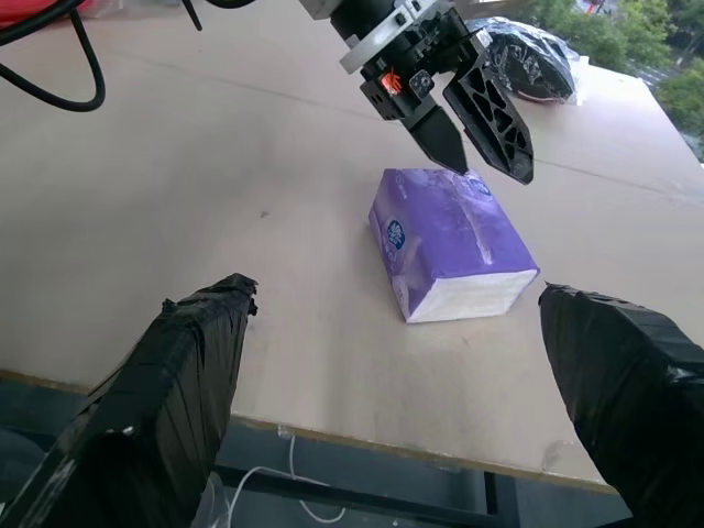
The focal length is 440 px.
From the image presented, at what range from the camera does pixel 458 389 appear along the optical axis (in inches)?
10.64

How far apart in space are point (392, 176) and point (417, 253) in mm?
62

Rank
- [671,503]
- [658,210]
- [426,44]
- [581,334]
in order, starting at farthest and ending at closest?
[658,210] → [426,44] → [581,334] → [671,503]

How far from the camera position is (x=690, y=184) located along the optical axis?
20.37 inches

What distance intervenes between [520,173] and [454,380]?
0.13 meters

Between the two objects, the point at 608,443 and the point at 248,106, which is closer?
the point at 608,443

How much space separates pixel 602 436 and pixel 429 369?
207 mm

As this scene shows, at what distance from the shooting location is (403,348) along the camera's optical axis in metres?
0.28

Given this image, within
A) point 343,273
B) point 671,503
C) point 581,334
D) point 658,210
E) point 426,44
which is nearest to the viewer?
point 671,503

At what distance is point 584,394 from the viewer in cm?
8.0

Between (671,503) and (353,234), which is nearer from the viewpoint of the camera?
(671,503)

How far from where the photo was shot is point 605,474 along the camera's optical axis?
74 millimetres

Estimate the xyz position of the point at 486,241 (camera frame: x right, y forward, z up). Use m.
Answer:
(0.087, 0.262, 0.011)

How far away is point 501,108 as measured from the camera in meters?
0.24

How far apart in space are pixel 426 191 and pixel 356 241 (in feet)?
0.25

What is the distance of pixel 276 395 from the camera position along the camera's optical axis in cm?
24.5

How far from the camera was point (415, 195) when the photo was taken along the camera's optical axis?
0.28 m

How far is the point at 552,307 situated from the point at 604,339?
20 mm

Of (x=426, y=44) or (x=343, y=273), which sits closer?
(x=426, y=44)

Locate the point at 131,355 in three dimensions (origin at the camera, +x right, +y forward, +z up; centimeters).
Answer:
(-3.1, 6.3, -1.4)

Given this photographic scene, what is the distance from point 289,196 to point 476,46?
0.596 ft

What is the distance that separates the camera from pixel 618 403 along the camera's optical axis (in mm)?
70

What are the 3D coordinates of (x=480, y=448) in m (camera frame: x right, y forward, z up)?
(0.078, 0.245, -0.107)
